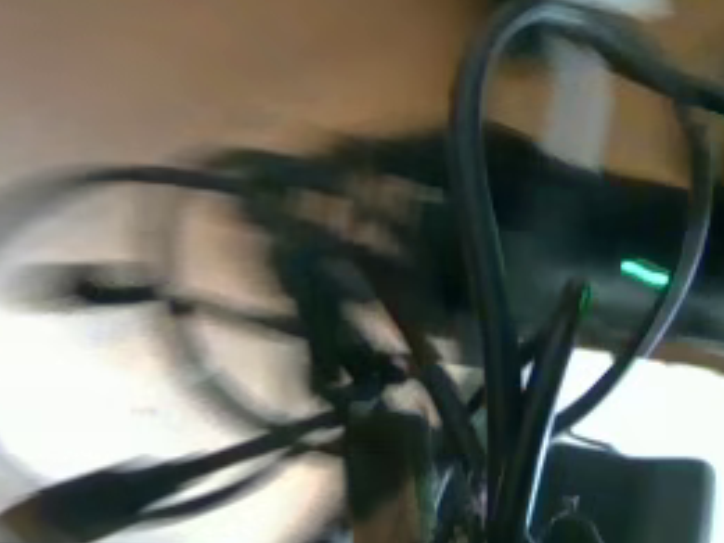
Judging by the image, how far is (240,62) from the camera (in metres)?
0.56

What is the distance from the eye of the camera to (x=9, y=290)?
0.42 meters

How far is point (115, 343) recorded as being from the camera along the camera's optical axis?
48.2 cm

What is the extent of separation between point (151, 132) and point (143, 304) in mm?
89

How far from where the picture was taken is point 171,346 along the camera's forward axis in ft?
1.72

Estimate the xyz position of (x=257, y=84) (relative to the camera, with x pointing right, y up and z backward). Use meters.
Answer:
(-0.061, 0.115, -0.573)

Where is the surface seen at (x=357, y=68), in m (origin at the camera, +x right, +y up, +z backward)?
(-0.001, 0.154, -0.692)

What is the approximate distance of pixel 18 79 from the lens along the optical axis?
409 mm

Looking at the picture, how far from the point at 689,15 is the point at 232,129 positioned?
48.7cm

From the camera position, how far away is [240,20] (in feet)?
1.80

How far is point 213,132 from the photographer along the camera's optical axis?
537 mm

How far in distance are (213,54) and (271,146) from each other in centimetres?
8.3

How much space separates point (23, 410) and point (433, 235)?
242 millimetres

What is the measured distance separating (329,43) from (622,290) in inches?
16.53

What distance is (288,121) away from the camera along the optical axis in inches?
23.94

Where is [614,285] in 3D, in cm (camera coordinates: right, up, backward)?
(7.9, -0.4, -27.5)

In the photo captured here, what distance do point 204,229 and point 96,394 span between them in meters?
0.11

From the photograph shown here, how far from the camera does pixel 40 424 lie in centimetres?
44.4
